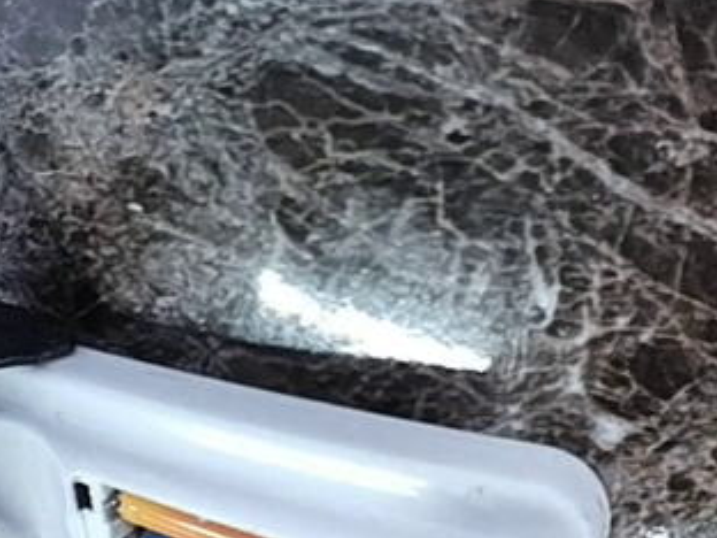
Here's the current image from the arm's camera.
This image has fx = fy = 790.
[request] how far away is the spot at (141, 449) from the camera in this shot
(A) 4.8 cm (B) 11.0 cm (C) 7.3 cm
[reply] (B)
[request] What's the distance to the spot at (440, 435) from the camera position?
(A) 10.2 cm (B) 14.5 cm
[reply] (A)
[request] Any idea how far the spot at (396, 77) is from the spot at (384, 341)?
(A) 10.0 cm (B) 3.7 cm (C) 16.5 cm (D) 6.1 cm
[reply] (B)
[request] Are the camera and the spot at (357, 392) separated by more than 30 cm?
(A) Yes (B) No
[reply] (B)
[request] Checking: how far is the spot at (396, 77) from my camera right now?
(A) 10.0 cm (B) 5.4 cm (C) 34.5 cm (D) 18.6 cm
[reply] (A)
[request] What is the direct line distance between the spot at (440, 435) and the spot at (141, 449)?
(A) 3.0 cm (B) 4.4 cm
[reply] (B)
